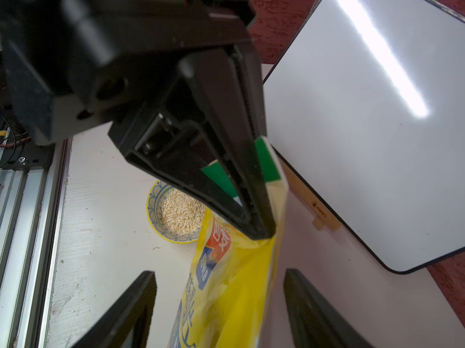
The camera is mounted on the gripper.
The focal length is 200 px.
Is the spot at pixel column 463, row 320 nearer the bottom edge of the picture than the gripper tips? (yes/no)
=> yes
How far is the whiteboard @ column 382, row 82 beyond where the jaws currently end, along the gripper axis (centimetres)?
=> approximately 27.5 cm
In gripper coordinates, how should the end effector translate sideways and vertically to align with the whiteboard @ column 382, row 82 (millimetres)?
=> right: 259 mm, up: 65 mm
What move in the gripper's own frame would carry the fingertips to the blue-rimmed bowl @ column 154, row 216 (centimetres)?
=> left: 10.6 cm, down: 11.9 cm, forward: 19.2 cm
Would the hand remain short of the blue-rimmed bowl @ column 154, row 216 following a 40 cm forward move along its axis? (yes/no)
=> no
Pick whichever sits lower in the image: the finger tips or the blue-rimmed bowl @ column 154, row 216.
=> the finger tips
